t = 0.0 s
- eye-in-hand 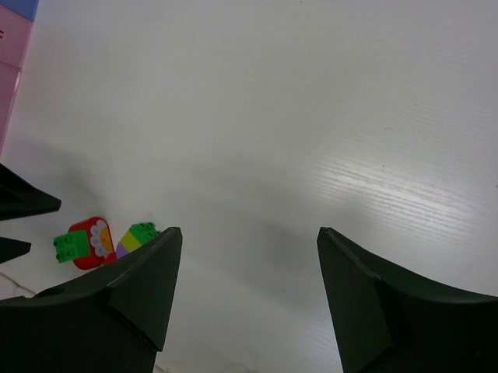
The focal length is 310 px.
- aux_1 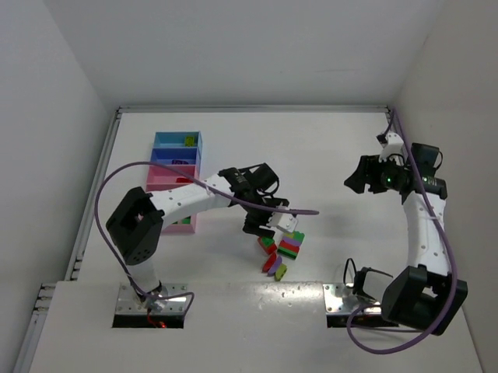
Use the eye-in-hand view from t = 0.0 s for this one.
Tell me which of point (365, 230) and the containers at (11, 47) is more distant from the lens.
The containers at (11, 47)

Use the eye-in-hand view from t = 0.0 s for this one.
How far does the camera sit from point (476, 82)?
About 285 millimetres

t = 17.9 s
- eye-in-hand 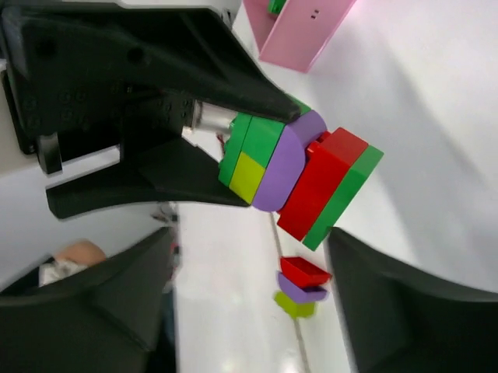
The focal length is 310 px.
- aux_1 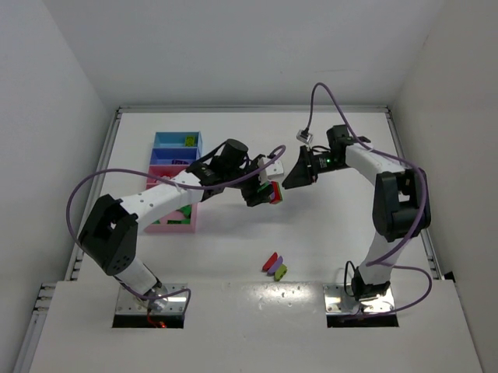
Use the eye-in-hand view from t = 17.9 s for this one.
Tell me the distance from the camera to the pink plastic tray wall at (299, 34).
About 369 millimetres

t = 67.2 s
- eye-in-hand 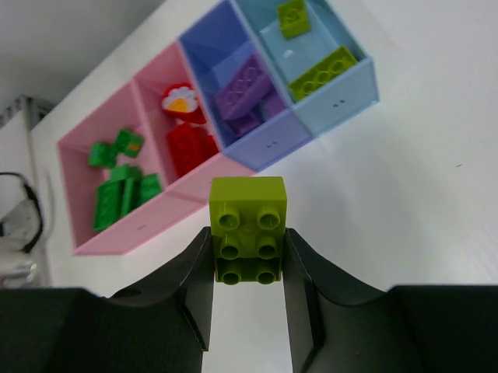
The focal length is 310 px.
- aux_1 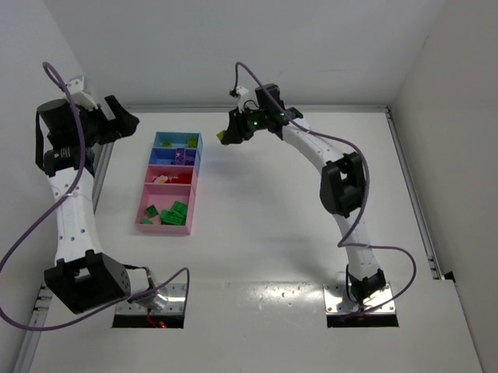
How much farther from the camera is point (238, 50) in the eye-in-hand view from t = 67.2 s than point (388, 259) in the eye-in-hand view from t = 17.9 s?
290 millimetres

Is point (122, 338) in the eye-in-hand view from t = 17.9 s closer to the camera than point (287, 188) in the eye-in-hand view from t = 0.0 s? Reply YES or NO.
YES

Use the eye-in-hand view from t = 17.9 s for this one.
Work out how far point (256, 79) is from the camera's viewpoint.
About 161 millimetres

